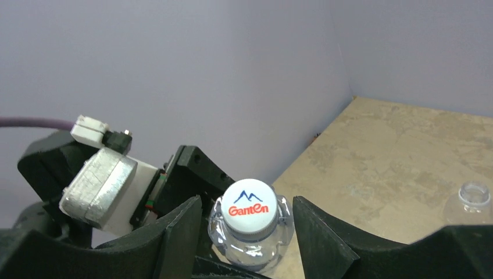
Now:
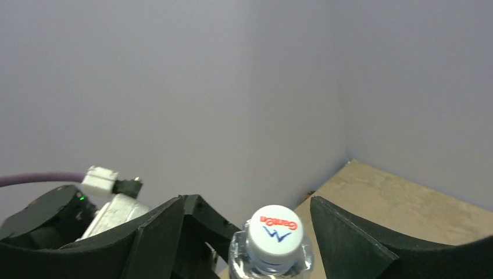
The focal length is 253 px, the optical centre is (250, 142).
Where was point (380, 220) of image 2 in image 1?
[388, 148]
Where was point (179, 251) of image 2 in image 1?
moved
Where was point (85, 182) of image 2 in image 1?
moved
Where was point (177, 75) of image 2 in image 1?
[155, 22]
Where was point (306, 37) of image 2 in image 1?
out of view
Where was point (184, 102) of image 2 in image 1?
[168, 51]
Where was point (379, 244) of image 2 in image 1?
on the gripper
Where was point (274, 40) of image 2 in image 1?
out of view
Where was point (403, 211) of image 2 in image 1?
[411, 136]
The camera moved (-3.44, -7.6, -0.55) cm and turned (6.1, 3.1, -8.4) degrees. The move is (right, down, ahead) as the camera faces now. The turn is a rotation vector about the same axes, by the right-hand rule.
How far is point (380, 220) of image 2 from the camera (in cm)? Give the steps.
Same point in image 1: (388, 148)
Lens distortion: small
Corrected for the turn = (388, 148) rotated by (-6.1, -3.1, 8.4) degrees = (368, 193)
Shift in y = 193 - 220 = -27 px
Pixels from centre = 193 - 142 = 51 px
Depth = (focal length · move down - pixels from centre · move ahead) / shift = (253 · (-7.6) - 51 · (-0.55)) / (-27) = (-1922.8 - (-28.05)) / (-27) = -1894.75 / (-27) = 70.2 cm
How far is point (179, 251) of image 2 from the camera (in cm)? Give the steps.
Same point in image 1: it moved, so can't triangulate
Depth by eye ≈ 20.2 cm
